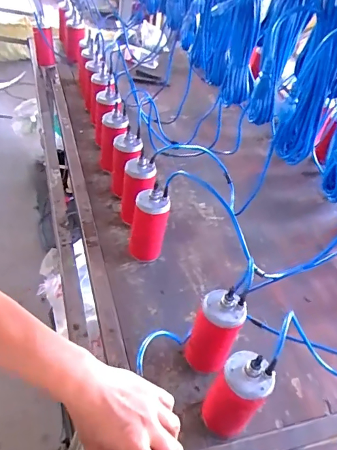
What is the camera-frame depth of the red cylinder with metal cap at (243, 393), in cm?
66.2
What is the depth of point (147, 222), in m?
0.906
